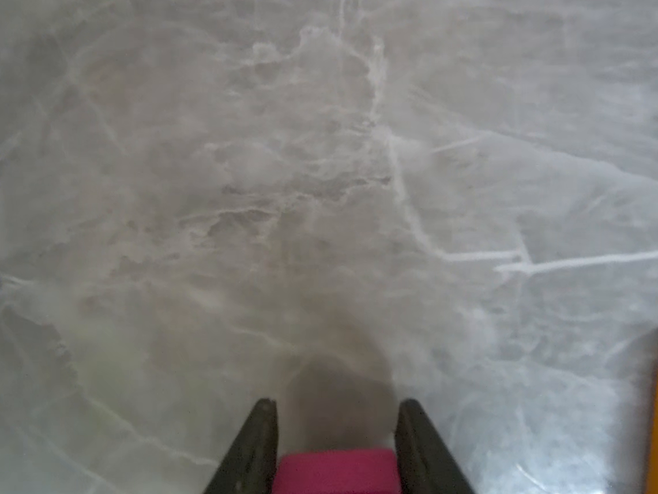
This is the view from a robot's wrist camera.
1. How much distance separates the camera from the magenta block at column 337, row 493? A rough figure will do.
Around 9 cm
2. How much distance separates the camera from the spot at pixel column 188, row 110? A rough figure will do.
Around 11 cm
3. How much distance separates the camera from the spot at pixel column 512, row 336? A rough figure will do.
Around 10 cm
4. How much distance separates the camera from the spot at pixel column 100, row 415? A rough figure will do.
Around 11 cm
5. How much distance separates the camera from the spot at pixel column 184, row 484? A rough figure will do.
Around 11 cm
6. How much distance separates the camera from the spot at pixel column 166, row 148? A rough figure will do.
Around 11 cm
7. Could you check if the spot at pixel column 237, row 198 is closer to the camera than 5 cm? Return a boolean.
False
